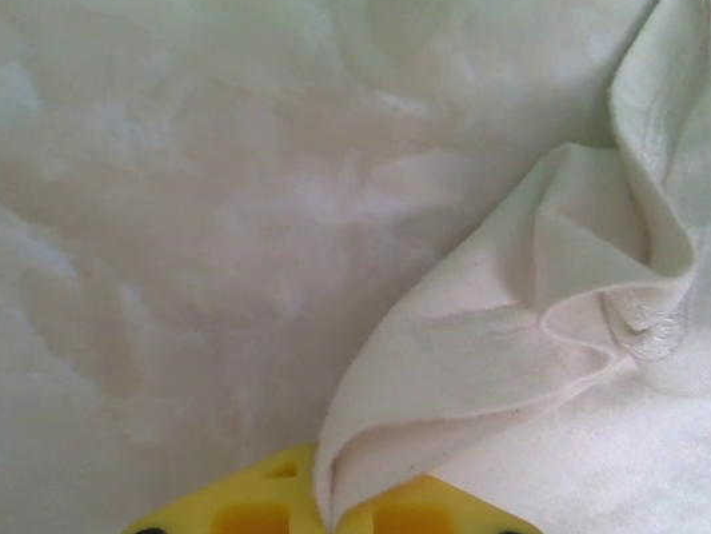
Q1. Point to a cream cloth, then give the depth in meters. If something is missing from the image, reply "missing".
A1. column 510, row 319, 0.121 meters

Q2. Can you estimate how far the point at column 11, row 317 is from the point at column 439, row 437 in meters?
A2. 0.085

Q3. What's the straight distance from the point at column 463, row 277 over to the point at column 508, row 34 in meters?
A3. 0.070

